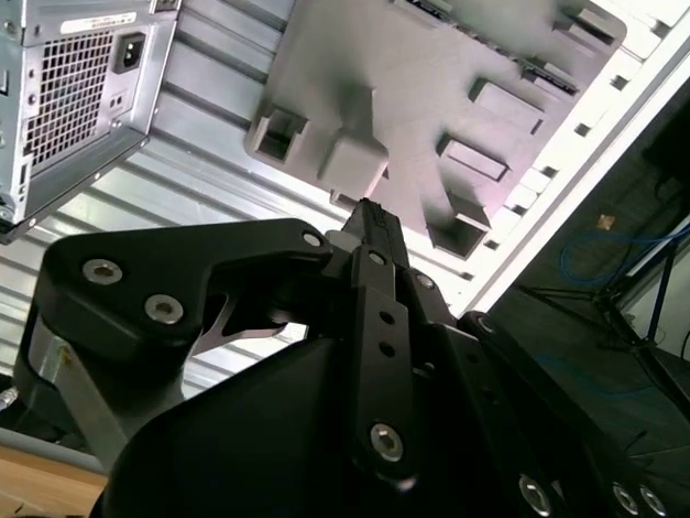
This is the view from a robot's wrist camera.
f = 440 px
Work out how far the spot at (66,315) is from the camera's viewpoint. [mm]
Roughly 70 mm.
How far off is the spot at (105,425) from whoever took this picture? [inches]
2.7 in.
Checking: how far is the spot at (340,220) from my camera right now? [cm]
Roughly 39.5 cm.
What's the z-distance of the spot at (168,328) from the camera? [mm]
The camera is 71 mm from the spot at (168,328).
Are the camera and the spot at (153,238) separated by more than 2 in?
yes
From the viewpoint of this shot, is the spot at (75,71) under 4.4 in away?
no
